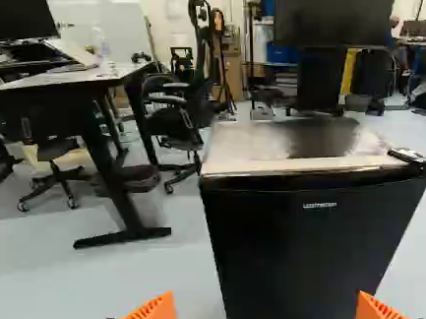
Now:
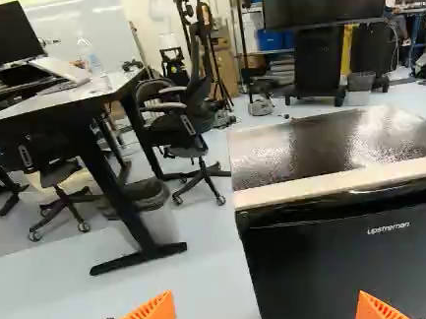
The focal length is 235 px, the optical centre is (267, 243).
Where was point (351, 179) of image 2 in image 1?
[295, 165]
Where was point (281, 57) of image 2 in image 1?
[287, 70]
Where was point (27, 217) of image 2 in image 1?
[18, 188]
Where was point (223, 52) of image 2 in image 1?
[233, 59]
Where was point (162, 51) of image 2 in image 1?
[173, 49]
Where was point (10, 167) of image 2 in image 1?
[9, 138]
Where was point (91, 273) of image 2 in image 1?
[75, 246]
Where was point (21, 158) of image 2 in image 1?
[22, 129]
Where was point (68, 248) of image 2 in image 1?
[55, 221]
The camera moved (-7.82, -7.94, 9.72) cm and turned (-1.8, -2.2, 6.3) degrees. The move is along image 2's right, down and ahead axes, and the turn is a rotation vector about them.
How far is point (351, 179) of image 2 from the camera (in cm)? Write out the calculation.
In image 1: (295, 165)
Lens distortion: small
With the camera's turn undone = (295, 165) rotated by (1.8, 2.2, -6.3) degrees = (295, 153)
Disparity in x = 295 − 351 = -56 px
Pixels from centre = 295 − 267 = 28 px
Depth = (focal length × move right − pixels from centre × move ahead) / disparity = (235 × (-7.82) − 28 × 9.72) / (-56) = (-1837.7 − 272.16) / (-56) = -2109.86 / (-56) = 37.7 cm
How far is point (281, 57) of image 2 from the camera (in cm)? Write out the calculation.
In image 1: (287, 70)
Lens distortion: small
With the camera's turn undone = (287, 70) rotated by (1.8, 2.2, -6.3) degrees = (277, 56)
Disparity in x = 277 − 281 = -4 px, too small to triangulate
Depth by eye ≈ 409.6 cm
